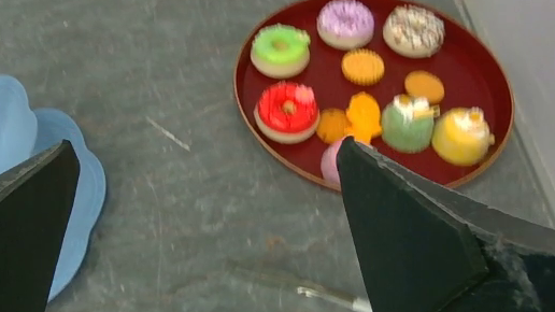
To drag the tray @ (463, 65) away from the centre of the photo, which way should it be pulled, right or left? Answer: Right
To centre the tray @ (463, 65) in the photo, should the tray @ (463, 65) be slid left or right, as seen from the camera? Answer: Left
